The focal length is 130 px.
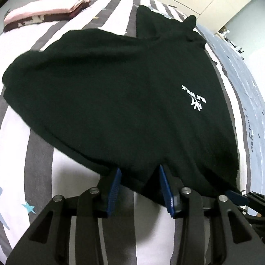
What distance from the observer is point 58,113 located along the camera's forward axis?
0.430ft

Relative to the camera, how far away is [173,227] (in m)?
0.138

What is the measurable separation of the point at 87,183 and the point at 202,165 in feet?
0.558

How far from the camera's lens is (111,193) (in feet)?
0.261

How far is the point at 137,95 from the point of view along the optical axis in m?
0.165

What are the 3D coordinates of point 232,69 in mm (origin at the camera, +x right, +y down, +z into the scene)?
(531, -347, 443)

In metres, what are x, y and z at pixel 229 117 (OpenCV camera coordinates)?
(0.240, -0.039, 0.241)

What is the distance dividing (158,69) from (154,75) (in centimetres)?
2.0

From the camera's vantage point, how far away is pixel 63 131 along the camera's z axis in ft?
0.423

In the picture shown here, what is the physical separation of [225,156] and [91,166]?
23.9cm

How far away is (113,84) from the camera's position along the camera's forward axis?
6.23 inches

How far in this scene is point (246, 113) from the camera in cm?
33.5

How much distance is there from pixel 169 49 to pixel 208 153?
229mm

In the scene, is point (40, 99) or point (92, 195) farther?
point (40, 99)

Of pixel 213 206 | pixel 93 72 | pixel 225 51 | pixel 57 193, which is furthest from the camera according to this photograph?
pixel 225 51

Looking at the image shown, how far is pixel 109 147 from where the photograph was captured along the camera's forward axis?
0.138 metres

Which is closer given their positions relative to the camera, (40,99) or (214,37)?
(40,99)
